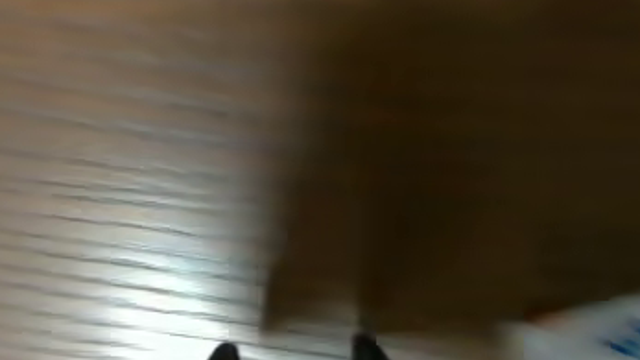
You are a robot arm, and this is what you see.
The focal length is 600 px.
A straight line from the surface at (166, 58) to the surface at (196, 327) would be 49 mm long.
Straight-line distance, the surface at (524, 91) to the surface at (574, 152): 13 mm.
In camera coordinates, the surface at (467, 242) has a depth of 103 mm.
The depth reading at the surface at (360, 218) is 103 mm.
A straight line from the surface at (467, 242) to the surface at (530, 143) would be 19 mm long.
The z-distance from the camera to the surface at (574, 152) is 100 mm.
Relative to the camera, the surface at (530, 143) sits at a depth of 100 mm.
